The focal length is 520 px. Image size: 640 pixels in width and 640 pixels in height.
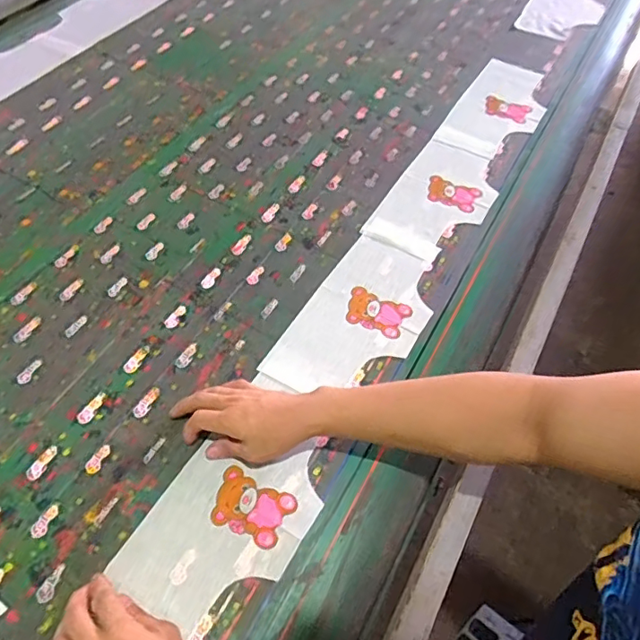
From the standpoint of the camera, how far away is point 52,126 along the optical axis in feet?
2.993

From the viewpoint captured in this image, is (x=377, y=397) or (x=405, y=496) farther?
(x=405, y=496)

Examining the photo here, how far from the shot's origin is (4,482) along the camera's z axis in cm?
58.0

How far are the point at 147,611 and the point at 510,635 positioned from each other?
1.164 ft

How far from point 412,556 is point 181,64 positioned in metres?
0.957

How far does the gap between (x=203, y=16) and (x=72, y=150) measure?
18.37 inches

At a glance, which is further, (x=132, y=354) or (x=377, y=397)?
(x=132, y=354)

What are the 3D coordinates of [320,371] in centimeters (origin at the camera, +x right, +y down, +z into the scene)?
(0.1, 6.4, 65.1)

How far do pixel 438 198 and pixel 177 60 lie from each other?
0.602m

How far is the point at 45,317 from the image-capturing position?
696 mm

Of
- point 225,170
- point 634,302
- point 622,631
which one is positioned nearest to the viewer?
point 622,631

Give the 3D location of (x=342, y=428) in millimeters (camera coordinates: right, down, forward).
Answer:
(24, 109, 529)

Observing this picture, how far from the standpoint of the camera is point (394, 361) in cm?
66.2

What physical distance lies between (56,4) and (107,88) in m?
0.303

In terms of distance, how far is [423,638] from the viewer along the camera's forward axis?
507mm

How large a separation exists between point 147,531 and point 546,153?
2.715ft

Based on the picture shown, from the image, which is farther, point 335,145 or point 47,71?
point 47,71

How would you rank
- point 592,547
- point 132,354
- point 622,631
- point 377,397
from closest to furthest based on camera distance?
point 622,631 < point 377,397 < point 132,354 < point 592,547

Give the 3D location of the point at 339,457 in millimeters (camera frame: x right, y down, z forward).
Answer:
(23, 156, 593)

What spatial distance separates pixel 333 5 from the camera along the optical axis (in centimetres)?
113.8

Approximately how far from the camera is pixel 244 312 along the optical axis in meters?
0.703

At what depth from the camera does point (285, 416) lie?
551mm

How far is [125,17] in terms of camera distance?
1109 millimetres
